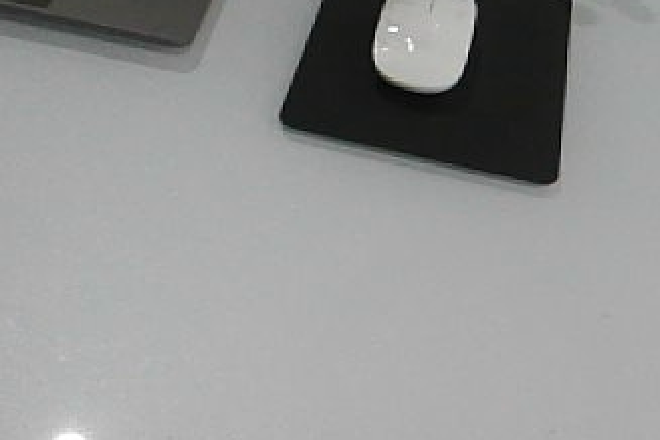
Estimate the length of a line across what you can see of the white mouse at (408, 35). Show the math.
Physical span ~ 5.8 cm
Endpoints: (376, 29), (469, 48)
Span in pixels = sqrt((469 - 376)**2 + (48 - 29)**2) = 95 px
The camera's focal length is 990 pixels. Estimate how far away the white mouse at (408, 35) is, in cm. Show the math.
Depth = focal length * physical span / span in pixels = 990 * 5.8 / 95 = 60.4 cm
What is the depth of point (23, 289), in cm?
46.2
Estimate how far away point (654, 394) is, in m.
0.482
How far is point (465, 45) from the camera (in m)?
0.607
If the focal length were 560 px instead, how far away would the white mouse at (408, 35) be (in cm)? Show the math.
Depth = focal length * physical span / span in pixels = 560 * 5.8 / 95 = 34.2 cm
